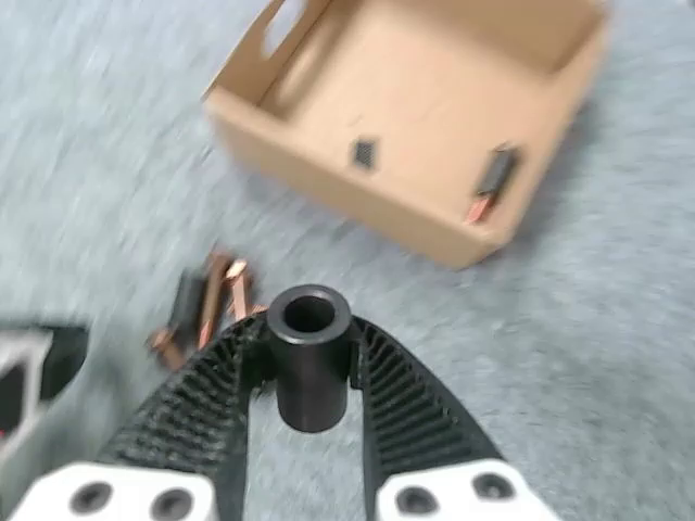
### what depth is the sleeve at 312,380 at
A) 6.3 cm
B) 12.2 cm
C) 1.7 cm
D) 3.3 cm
B) 12.2 cm

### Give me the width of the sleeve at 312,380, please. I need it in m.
0.020 m.

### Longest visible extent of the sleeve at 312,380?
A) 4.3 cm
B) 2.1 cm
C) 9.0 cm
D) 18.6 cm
A) 4.3 cm

